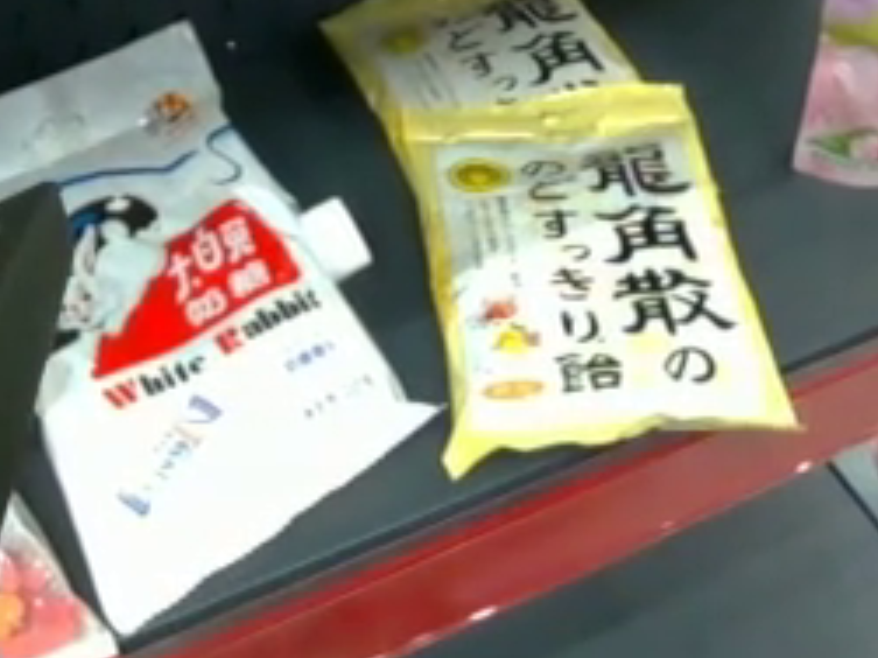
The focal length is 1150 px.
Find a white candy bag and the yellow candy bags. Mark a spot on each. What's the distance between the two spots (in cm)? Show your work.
White candy bag: pixel (194, 351), depth ~ 41.3 cm
Yellow candy bags: pixel (596, 281), depth ~ 45.2 cm
Difference in the image plane ~ 15.2 cm
Depth difference = 45.2 - 41.3 = 3.9 cm
Distance = sqrt(difference in the image plane**2 + depth difference**2) = sqrt(15.2**2 + 3.9**2) = 15.7 cm
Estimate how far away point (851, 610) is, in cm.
80.2
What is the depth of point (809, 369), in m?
0.46
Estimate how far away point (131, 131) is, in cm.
47.2
